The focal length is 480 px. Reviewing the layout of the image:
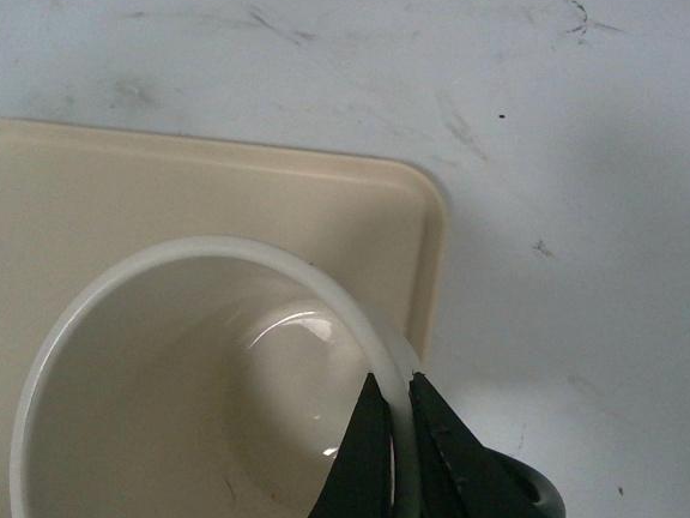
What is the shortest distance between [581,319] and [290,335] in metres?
0.14

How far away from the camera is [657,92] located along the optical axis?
0.808 ft

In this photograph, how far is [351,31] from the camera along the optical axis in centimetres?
28.6

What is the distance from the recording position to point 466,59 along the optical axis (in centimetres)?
26.8

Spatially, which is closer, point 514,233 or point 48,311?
point 514,233

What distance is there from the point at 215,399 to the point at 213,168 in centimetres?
14.4

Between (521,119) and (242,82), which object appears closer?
(521,119)

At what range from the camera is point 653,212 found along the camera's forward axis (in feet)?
0.74

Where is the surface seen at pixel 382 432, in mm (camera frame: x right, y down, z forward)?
(6, 29, 78)

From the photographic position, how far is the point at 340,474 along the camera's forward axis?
7.0cm

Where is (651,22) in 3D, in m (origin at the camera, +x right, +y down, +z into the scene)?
(0.163, -0.126, 0.260)

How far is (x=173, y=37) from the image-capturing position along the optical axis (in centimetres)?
30.5

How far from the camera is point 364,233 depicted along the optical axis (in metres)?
0.24

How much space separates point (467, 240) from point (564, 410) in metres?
0.09

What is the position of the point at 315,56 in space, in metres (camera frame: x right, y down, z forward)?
(-0.017, -0.118, 0.283)

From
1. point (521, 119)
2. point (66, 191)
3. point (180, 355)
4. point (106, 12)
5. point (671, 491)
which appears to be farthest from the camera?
point (106, 12)

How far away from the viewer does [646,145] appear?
9.38 inches

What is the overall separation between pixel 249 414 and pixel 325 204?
0.12 meters

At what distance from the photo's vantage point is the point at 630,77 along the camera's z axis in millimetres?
251

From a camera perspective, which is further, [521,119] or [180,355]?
[521,119]

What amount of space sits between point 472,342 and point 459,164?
9.2cm

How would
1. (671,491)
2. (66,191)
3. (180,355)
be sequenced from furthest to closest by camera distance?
1. (66,191)
2. (671,491)
3. (180,355)

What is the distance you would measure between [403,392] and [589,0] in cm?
27.7
